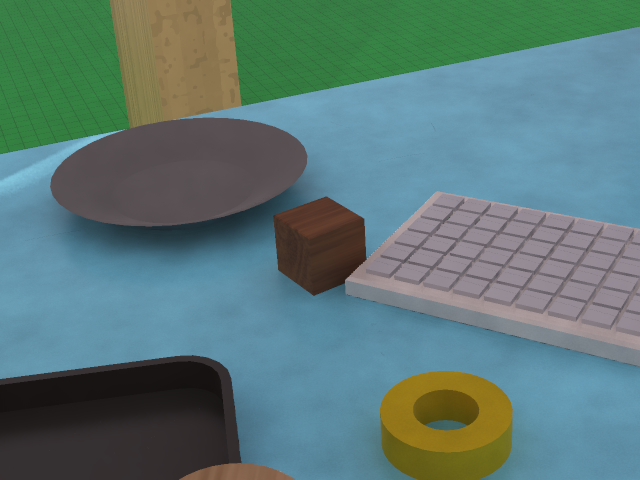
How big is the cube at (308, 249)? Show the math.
Actual size ≈ 6.0 cm
Edge pixels: (277, 261), (364, 230)
Apparent size = √((364 - 277)² + (261 - 230)²) = 92 px
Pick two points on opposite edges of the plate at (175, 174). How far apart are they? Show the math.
Actual size ≈ 18.3 cm
Edge pixels: (51, 190), (306, 158)
Apparent size = √((306 - 51)² + (190 - 158)²) = 257 px
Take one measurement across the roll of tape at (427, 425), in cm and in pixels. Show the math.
Actual size ≈ 6.1 cm
Edge pixels: (381, 425), (511, 425)
Apparent size = 511 - 381 = 130 px
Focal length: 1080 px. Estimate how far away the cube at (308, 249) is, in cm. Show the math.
Depth = focal length · actual size / apparent size = 1080 · 6.0 / 92 = 70.4 cm
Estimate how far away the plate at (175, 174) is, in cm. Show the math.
Depth = focal length · actual size / apparent size = 1080 · 18.3 / 257 = 76.9 cm
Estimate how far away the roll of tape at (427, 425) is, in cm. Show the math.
Depth = focal length · actual size / apparent size = 1080 · 6.1 / 130 = 50.7 cm
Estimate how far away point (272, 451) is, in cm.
53.3
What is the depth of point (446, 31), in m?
3.339
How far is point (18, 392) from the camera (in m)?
0.566
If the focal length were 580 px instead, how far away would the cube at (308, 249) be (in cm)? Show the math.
Depth = focal length · actual size / apparent size = 580 · 6.0 / 92 = 37.8 cm
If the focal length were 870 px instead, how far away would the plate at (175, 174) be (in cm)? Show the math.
Depth = focal length · actual size / apparent size = 870 · 18.3 / 257 = 61.9 cm
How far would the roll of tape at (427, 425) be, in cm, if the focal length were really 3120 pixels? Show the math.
Depth = focal length · actual size / apparent size = 3120 · 6.1 / 130 = 146.4 cm
